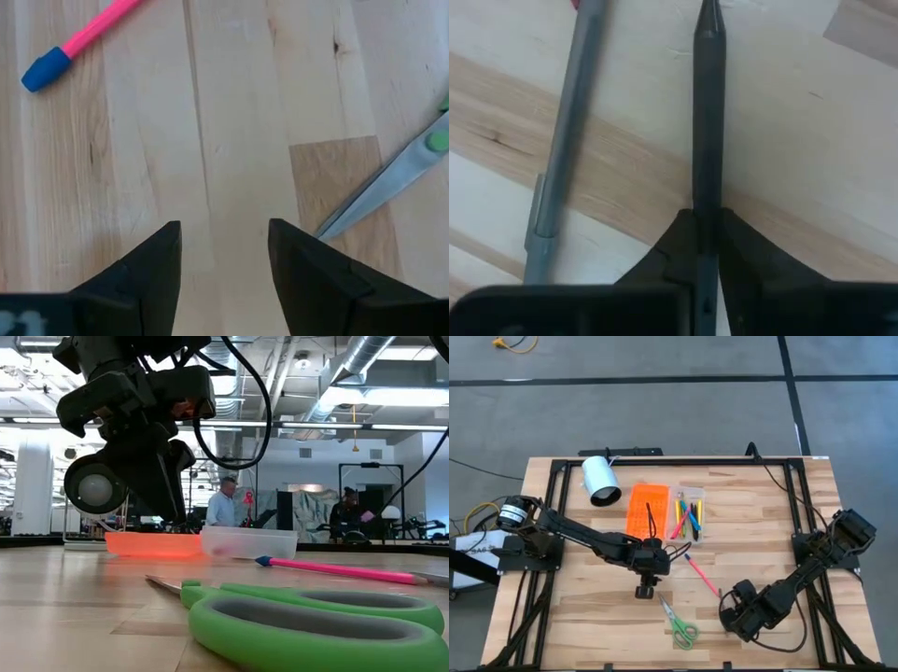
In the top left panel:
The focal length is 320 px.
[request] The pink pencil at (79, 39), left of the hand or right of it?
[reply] Left.
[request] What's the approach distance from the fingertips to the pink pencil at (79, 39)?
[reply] 0.075 m.
